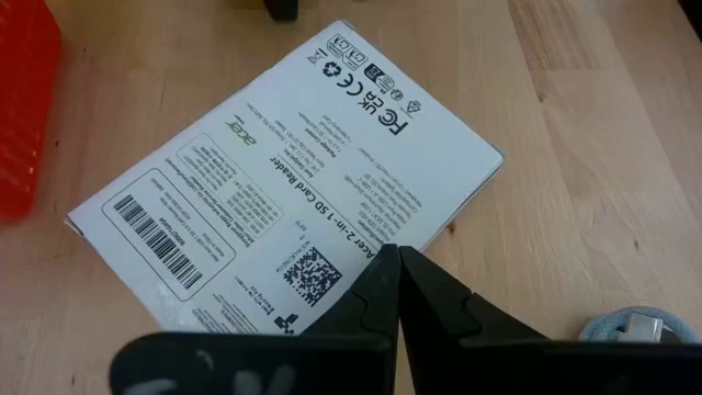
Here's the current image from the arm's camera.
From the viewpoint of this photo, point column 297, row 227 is 0.109 metres away.
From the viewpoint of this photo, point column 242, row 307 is 0.097 metres away.
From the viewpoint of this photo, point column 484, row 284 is 0.124 metres away.
